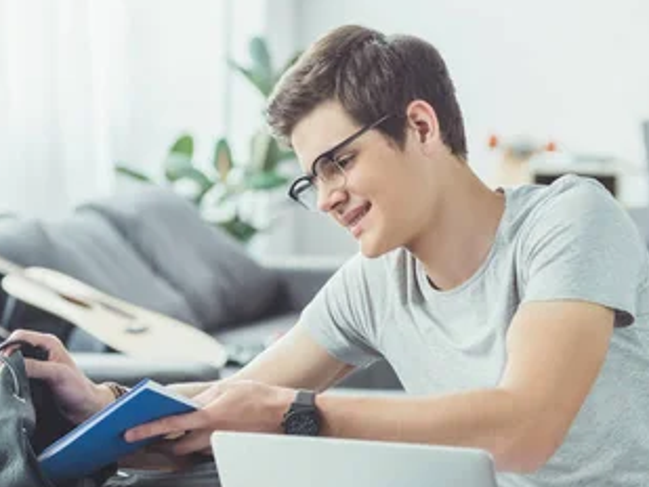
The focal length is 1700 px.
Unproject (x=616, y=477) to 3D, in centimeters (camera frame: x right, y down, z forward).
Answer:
(31, 25, 180)

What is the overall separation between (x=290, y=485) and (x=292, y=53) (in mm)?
5532

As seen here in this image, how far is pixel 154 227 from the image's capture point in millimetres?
4723

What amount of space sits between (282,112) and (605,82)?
5038 mm

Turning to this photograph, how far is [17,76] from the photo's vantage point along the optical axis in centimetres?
485

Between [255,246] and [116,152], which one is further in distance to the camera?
[255,246]

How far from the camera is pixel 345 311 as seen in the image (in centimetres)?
202

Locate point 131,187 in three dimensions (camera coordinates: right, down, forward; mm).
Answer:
(-581, -167, 5119)

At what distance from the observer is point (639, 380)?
1.83m

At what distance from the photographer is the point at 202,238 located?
4.95 metres

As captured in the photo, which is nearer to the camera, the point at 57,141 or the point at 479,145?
the point at 57,141

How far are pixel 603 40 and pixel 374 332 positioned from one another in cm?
490

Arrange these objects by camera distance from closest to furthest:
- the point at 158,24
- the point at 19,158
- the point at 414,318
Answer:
the point at 414,318 < the point at 19,158 < the point at 158,24

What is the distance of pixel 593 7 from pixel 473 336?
5033mm

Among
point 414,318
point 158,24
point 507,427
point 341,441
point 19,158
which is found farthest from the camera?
point 158,24

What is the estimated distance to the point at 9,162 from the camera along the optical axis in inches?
188

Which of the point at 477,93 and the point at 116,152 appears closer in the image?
the point at 116,152

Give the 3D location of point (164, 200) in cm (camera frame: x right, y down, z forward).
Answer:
(-46, -13, 495)

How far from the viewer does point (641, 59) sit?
6.67 meters

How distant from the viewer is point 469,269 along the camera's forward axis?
191cm

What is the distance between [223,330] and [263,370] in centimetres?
273

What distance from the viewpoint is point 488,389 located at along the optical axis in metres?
1.64

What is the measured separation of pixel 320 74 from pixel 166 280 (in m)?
2.86
